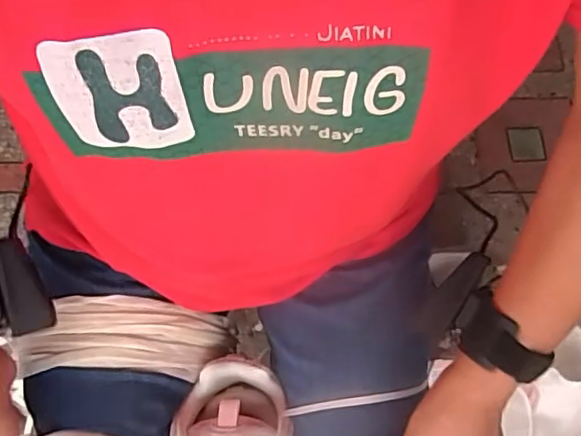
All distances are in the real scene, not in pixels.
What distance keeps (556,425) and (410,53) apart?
50.1 cm

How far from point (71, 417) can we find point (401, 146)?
0.33 meters

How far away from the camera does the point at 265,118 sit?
28.2 centimetres

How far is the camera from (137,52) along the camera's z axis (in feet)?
0.81

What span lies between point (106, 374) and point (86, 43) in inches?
12.12

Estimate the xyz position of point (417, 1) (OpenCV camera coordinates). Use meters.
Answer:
(0.049, -0.083, 0.230)

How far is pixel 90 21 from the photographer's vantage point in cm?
23.5

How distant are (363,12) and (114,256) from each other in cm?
28.1

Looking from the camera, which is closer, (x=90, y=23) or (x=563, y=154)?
(x=90, y=23)

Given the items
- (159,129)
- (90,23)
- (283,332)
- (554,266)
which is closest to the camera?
(90,23)

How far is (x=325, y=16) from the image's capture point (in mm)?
239

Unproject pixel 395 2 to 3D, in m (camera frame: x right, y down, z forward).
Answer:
(0.040, -0.083, 0.232)

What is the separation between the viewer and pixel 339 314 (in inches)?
18.86

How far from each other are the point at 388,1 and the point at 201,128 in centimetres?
10.4

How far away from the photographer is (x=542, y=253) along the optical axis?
0.36 meters

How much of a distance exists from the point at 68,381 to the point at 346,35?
1.176 ft

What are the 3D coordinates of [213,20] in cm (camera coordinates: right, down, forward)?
(-3.1, -7.9, 24.0)

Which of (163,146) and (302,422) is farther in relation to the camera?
(302,422)

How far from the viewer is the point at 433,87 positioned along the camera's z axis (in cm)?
26.7

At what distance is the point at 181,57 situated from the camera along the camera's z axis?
251mm

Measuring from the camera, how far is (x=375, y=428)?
18.07 inches

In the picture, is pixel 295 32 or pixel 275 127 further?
pixel 275 127

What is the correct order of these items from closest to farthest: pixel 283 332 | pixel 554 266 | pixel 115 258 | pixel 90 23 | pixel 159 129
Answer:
1. pixel 90 23
2. pixel 159 129
3. pixel 554 266
4. pixel 115 258
5. pixel 283 332
